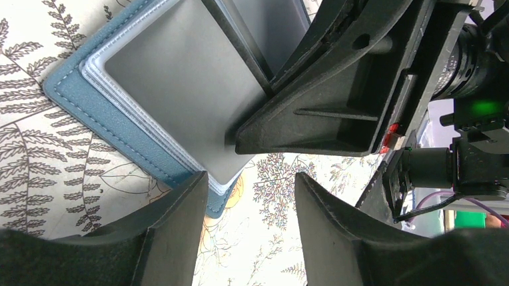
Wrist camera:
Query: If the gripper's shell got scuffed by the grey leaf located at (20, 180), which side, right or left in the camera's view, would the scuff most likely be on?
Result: left
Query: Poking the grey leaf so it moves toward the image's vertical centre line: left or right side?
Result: left
